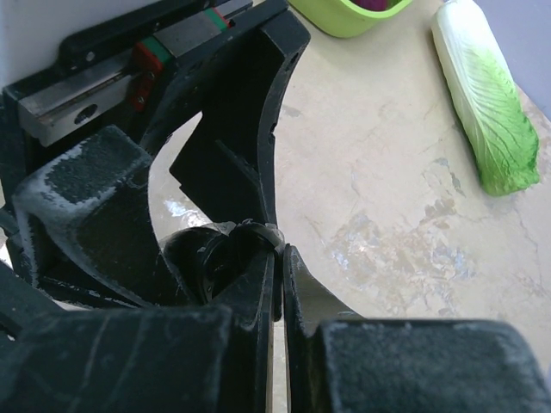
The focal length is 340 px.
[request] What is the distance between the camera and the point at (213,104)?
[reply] 130 mm.
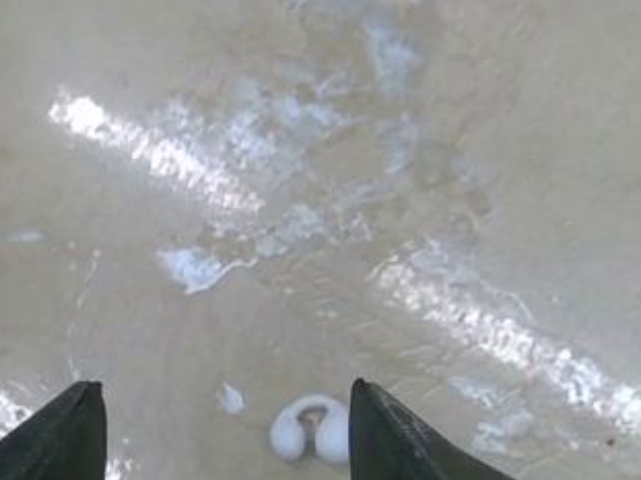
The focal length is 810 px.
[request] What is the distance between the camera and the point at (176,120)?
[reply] 293 mm.
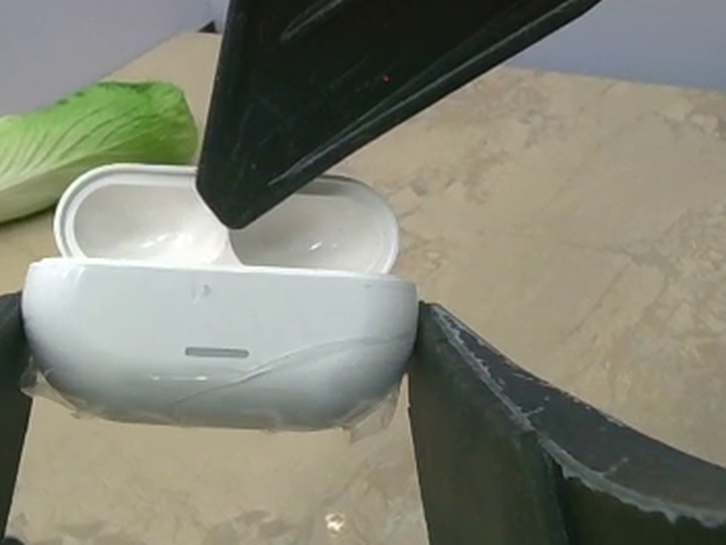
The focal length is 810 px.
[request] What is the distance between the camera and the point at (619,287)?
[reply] 480 mm.
